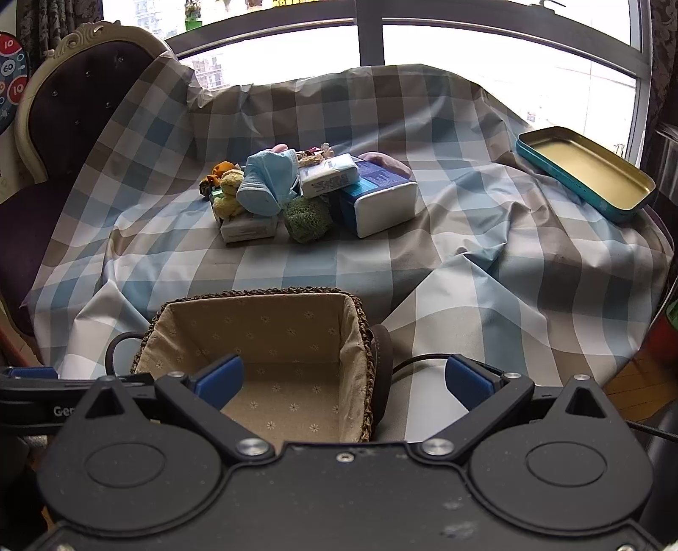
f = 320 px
**I want the one farther from the camera, the teal metal tin lid seen at (585, 170) or the green fuzzy ball seen at (307, 218). Use a full sentence.**
When the teal metal tin lid seen at (585, 170) and the green fuzzy ball seen at (307, 218) are compared by camera distance, the farther is the teal metal tin lid.

**As seen in the photo, which lies farther from the camera: the cloth-lined wicker basket seen at (259, 297) or the blue-and-white box seen at (382, 199)? Use a full sentence.**
Of the cloth-lined wicker basket seen at (259, 297) and the blue-and-white box seen at (382, 199), the one farther from the camera is the blue-and-white box.

**Teleop here, how wide is the green fuzzy ball seen at (307, 218) so I can set the jaws? Use a full sentence.**
In reality, the green fuzzy ball seen at (307, 218) is 6 centimetres wide.

**How much distance lies between the teal metal tin lid seen at (585, 170) and the light blue sock seen at (267, 182), point to point? Reply in plain English.**
Straight-line distance, the teal metal tin lid seen at (585, 170) to the light blue sock seen at (267, 182): 62 centimetres.

**Give the depth of the yellow plush seen at (229, 191) relative to the camera. Use a full sentence.**
Seen from the camera, the yellow plush seen at (229, 191) lies at a depth of 41 centimetres.

